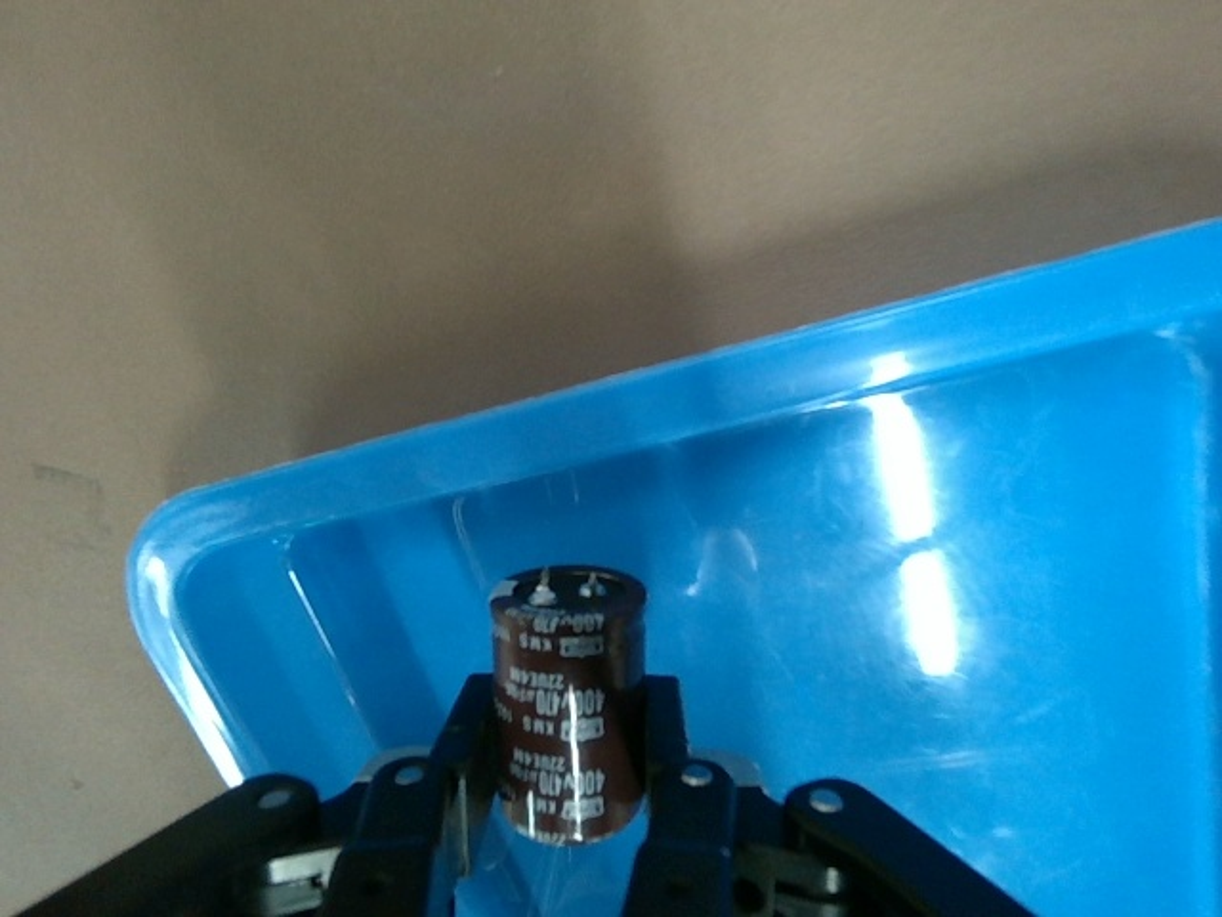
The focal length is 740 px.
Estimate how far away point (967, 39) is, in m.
0.131
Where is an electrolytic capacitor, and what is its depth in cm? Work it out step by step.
Pixel: (564, 698)
Edge pixels: (568, 566), (568, 845)
Apparent size = 845 - 566 = 279 px
Physical size ≈ 5.0 cm
Depth = focal length × physical size / apparent size = 740 × 5.0 / 279 = 13.3 cm
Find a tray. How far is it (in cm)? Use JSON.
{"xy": [860, 497], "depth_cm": 16.4}
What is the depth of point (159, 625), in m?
0.167
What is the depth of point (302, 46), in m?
0.147
